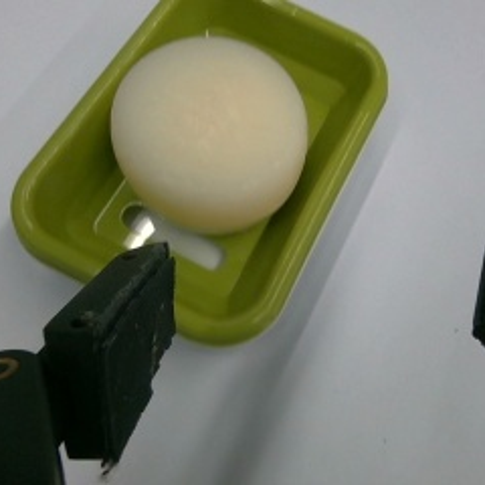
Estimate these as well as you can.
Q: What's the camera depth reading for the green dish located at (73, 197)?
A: The green dish located at (73, 197) lies at roughly 15.4 cm from the camera.
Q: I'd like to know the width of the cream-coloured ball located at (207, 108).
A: Side to side, the width of the cream-coloured ball located at (207, 108) is about 6.4 cm.
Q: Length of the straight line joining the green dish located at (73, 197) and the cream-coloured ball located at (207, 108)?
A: The 3D distance between the green dish located at (73, 197) and the cream-coloured ball located at (207, 108) comes to 5.7 cm.
